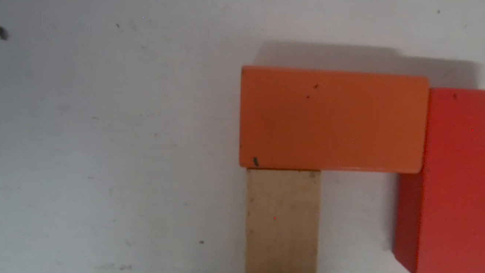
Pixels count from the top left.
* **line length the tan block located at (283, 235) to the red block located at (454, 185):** 2 in
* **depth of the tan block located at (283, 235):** 3 in
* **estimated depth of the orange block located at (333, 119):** 3 in
